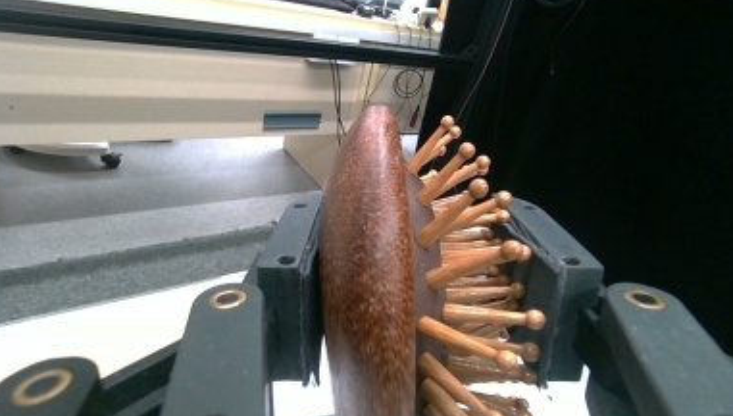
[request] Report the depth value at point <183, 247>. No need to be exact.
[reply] 134 cm
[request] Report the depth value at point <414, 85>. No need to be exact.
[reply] 161 cm
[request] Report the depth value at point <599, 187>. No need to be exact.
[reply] 123 cm
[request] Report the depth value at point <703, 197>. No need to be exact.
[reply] 101 cm
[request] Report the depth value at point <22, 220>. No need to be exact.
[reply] 128 cm
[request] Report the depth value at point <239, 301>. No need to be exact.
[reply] 7 cm
